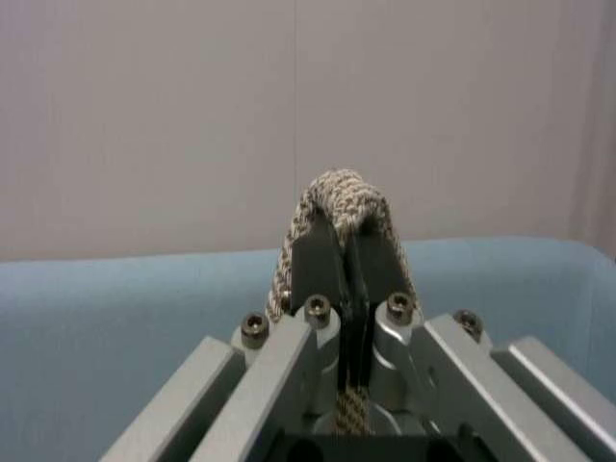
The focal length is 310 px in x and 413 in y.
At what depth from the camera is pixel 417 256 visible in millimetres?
595

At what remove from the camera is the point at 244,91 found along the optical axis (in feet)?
2.024

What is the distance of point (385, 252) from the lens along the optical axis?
11.8 cm

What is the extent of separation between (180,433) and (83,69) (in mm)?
680

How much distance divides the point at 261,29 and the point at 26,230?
538 mm

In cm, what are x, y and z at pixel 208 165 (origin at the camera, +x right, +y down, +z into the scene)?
(-19.5, -10.4, 62.7)

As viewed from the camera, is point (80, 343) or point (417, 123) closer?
point (80, 343)

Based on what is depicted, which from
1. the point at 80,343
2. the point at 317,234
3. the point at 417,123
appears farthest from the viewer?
the point at 417,123

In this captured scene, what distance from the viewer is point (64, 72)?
0.560 metres

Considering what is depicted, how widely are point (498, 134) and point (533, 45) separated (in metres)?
0.161

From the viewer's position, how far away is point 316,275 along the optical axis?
0.111 metres

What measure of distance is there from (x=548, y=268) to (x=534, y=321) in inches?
3.34

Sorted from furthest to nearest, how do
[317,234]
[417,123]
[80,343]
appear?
[417,123]
[80,343]
[317,234]

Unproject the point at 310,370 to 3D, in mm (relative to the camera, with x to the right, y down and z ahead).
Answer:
(1, 28, 84)

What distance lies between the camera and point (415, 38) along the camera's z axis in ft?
2.140

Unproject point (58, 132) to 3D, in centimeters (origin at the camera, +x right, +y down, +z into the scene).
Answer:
(-46.0, -14.2, 57.4)

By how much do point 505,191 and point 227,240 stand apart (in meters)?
0.658

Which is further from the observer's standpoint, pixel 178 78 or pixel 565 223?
pixel 565 223

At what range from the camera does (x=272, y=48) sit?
613 millimetres

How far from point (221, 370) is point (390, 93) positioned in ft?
2.202

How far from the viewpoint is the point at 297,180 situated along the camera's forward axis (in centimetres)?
66.0

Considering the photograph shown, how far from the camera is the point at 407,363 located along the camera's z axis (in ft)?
0.297

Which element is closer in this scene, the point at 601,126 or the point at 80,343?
the point at 80,343
